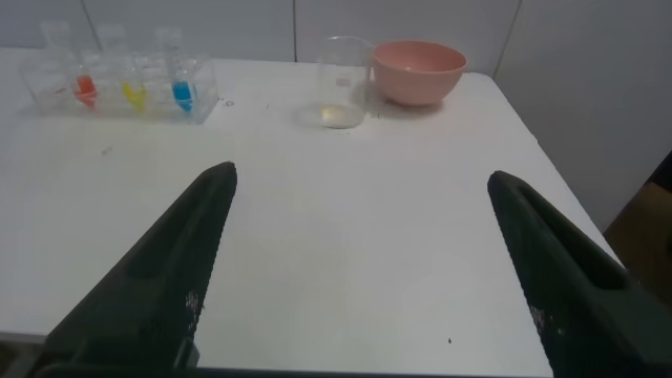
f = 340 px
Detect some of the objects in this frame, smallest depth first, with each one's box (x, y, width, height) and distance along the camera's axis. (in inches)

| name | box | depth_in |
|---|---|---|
| clear plastic test tube | [155, 27, 41, 89] | 17.3 |
| pink bowl | [372, 40, 95, 66] | 18.8 |
| clear glass beaker | [19, 50, 56, 63] | 19.9 |
| clear test tube rack | [19, 49, 200, 75] | 20.0 |
| clear glass beaker | [317, 37, 56, 91] | 20.2 |
| clear plastic test tube | [97, 24, 50, 88] | 25.9 |

